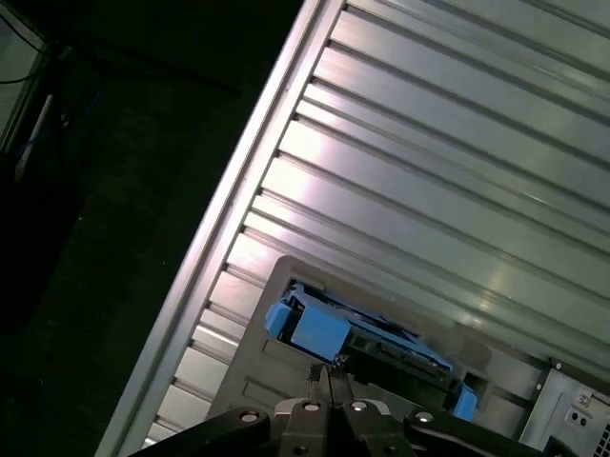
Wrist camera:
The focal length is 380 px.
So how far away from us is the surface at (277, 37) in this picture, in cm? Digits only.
118.2

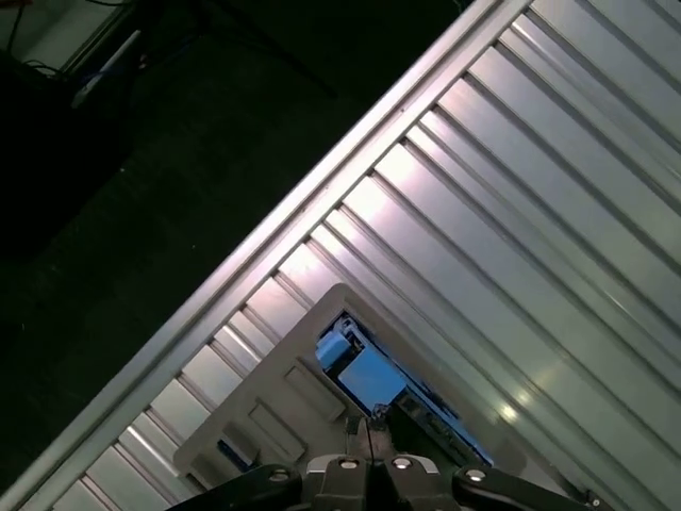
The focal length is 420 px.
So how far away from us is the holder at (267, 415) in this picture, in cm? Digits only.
33.8

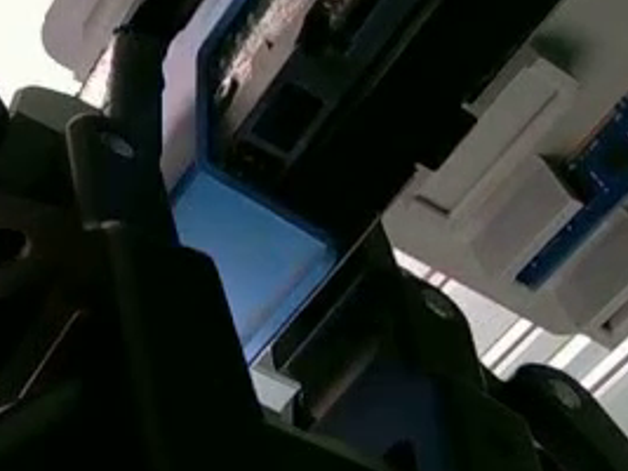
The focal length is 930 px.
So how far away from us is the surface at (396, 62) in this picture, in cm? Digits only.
11.0

